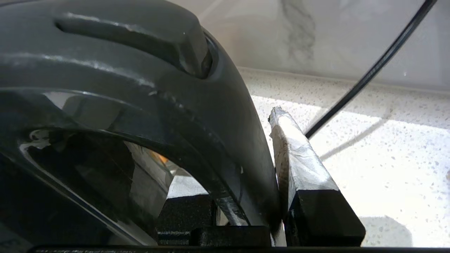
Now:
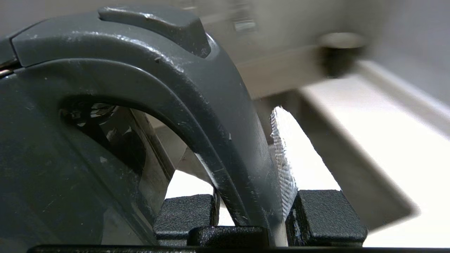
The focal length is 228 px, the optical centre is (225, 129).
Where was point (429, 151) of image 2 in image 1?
[388, 155]
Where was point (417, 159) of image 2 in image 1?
[367, 167]
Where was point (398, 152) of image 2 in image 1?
[342, 157]
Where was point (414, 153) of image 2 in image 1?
[364, 158]
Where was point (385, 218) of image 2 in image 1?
out of view
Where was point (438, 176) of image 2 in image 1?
[393, 197]
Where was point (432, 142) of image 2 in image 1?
[394, 140]
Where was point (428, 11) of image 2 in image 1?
out of view
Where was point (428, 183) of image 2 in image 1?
[376, 210]
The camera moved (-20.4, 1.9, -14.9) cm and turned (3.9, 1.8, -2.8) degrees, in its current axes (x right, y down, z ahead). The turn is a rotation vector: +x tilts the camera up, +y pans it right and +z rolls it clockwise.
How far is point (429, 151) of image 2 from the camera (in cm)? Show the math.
Match in image 1: (388, 155)
Lens distortion: too large to triangulate
Depth by eye ~ 43.7 cm
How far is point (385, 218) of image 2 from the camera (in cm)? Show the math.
Match in image 1: out of view, so can't triangulate
Depth by eye ~ 36.4 cm
